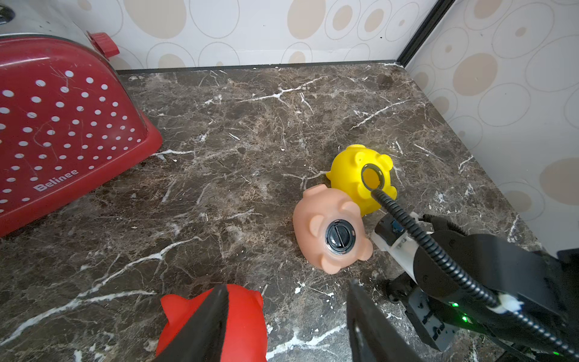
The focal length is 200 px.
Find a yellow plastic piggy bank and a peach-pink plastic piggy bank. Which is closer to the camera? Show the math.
Yellow plastic piggy bank: pixel (359, 174), depth ~ 32.8 cm
Peach-pink plastic piggy bank: pixel (334, 243), depth ~ 27.6 cm
Compare the depths: 27.6 < 32.8
Closer: peach-pink plastic piggy bank
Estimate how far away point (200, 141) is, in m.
0.397
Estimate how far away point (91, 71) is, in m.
0.221
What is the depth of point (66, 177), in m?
0.269
